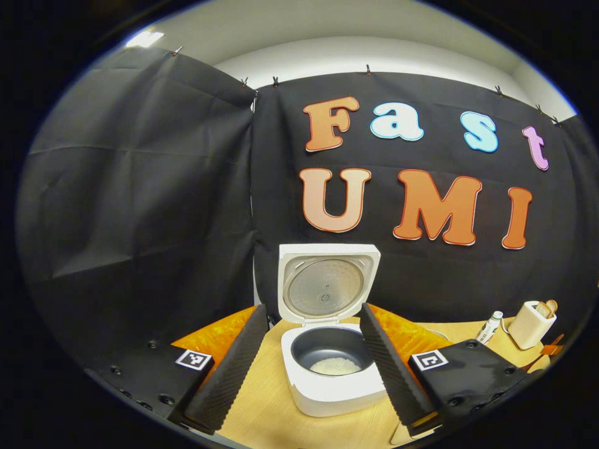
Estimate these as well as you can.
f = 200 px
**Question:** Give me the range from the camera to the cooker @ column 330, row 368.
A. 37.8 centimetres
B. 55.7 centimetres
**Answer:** A. 37.8 centimetres

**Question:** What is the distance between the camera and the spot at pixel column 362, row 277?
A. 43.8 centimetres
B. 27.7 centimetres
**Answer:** A. 43.8 centimetres

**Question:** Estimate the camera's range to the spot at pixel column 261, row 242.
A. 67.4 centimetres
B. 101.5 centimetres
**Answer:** B. 101.5 centimetres

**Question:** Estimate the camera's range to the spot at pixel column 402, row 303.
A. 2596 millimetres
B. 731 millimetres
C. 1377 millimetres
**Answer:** B. 731 millimetres

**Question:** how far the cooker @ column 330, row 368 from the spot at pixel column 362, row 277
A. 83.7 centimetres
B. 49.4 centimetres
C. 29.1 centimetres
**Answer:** C. 29.1 centimetres

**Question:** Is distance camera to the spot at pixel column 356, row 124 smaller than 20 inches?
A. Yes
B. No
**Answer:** B. No

